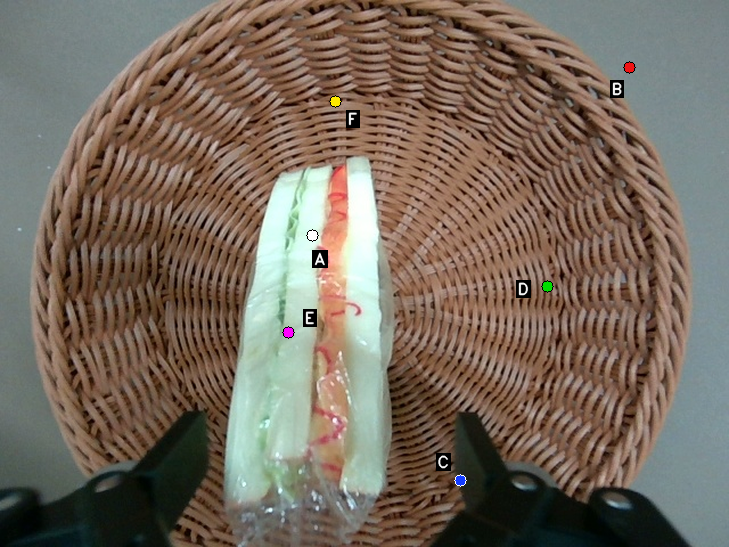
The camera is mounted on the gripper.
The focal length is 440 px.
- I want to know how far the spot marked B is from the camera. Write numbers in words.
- Twenty-four centimetres
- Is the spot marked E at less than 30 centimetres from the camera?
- Yes
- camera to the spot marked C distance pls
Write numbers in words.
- Fourteen centimetres
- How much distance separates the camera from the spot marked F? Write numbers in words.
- Twenty-three centimetres
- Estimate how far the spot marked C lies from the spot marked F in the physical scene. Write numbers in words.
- Nineteen centimetres
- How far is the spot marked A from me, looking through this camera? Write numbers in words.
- Sixteen centimetres
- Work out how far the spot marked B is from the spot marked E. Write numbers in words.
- Twenty-four centimetres
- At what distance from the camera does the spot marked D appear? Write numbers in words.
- Twenty-three centimetres
